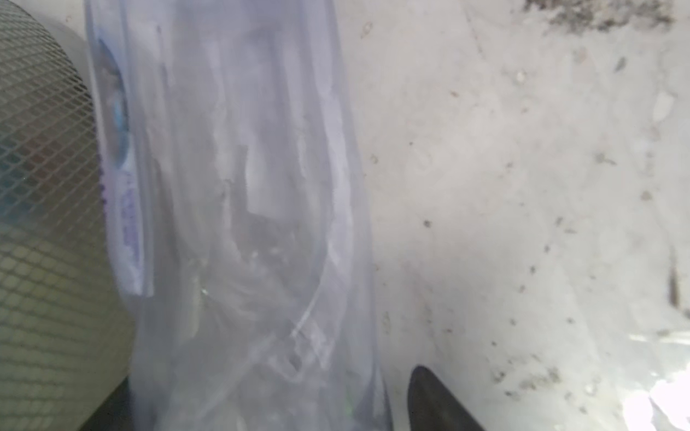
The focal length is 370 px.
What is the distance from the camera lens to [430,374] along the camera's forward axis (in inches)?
3.81

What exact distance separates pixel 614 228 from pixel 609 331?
0.022 m

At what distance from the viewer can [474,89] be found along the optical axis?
0.096 meters

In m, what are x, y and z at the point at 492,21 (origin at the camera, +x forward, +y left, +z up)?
(0.093, -0.035, 0.045)

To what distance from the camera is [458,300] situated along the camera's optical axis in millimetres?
104

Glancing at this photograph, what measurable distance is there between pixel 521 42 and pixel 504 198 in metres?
0.035

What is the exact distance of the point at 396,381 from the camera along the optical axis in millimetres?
111

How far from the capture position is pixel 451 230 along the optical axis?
0.335ft

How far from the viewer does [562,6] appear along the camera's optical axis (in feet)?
0.293

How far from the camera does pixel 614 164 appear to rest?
9.2cm

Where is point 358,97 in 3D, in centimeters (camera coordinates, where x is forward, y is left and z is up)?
(10.3, -0.3, 3.1)

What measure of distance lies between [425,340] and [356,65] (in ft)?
0.239

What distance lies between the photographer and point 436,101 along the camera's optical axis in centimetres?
9.9

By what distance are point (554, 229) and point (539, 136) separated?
2.1 centimetres

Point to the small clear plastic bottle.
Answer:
(233,141)
